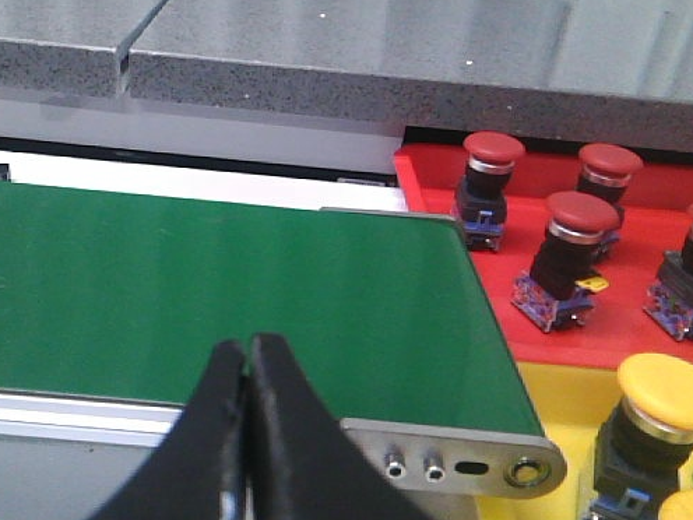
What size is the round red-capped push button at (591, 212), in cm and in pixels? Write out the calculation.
Real span ~ 3.5 cm
Endpoints: (551, 212), (616, 212)
Apparent span = 616 - 551 = 65 px
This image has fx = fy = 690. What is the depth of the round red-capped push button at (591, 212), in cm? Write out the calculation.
Depth = focal length * real span / apparent span = 690 * 3.5 / 65 = 37.2 cm
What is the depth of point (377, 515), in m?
0.066
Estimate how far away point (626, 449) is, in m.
0.272
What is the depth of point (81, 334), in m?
0.275
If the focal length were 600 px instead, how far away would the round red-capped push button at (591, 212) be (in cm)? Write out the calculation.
Depth = focal length * real span / apparent span = 600 * 3.5 / 65 = 32.3 cm
